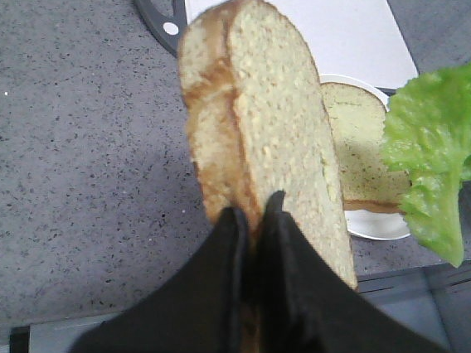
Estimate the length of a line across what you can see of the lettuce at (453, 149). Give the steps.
Physical span: about 13.5 cm
Edge pixels: (453, 68), (453, 264)
Span in pixels = 264 - 68 = 196 px
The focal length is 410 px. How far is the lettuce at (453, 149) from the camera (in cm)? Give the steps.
Distance = focal length * physical span / span in pixels = 410 * 13.5 / 196 = 28.2 cm
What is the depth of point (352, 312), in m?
0.069
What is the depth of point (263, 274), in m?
0.105
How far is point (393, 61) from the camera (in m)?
0.522
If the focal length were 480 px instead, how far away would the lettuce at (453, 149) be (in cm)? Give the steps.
Distance = focal length * physical span / span in pixels = 480 * 13.5 / 196 = 33.1 cm
